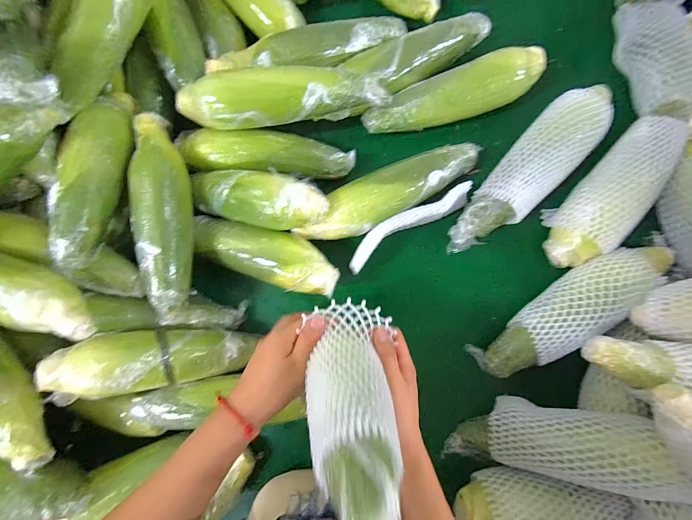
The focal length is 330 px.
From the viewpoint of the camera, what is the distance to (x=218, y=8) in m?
0.44

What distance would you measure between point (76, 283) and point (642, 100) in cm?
71.8

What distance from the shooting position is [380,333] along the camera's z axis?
13.46 inches

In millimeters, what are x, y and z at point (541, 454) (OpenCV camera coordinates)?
(207, 205, 346)

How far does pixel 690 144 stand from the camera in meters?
0.40

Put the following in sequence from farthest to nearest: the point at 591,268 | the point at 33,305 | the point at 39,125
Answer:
the point at 591,268, the point at 39,125, the point at 33,305

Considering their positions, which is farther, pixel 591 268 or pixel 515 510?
pixel 591 268

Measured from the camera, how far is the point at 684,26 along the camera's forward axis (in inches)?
15.91

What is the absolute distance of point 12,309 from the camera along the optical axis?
11.84 inches

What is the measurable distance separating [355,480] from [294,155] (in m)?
0.35

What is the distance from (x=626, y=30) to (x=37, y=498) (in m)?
0.87

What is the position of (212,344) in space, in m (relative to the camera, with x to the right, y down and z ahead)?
(-0.160, 0.101, 0.392)

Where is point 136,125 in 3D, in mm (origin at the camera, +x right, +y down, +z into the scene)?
(-252, -162, 396)

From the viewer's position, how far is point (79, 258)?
1.115ft

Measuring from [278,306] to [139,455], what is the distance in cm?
23.1

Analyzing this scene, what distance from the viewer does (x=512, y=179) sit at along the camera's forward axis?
398 millimetres

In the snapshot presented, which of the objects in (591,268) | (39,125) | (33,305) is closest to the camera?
(33,305)

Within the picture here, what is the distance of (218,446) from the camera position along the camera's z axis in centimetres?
27.2

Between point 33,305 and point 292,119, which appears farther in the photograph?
point 292,119

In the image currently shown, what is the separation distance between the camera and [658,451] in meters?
0.30

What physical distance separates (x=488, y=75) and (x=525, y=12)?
0.28m

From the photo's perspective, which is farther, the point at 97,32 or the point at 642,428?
the point at 97,32

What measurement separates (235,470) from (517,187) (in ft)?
1.59
